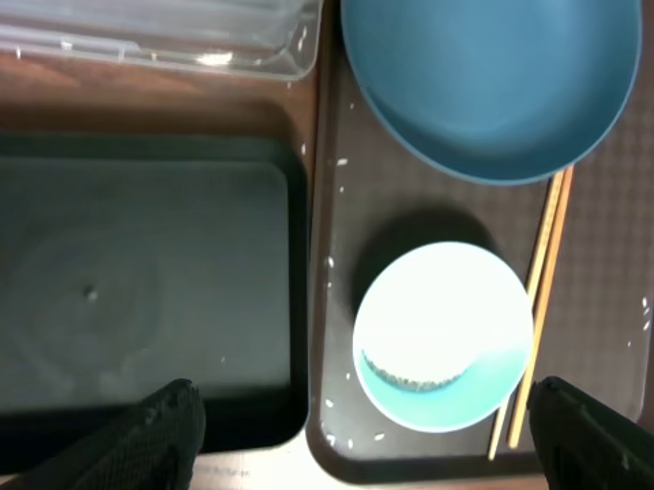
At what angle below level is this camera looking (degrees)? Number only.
82
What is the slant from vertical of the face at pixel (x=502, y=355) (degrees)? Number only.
21
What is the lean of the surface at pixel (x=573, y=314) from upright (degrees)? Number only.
90
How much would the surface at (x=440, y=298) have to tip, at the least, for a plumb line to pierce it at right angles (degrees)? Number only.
9
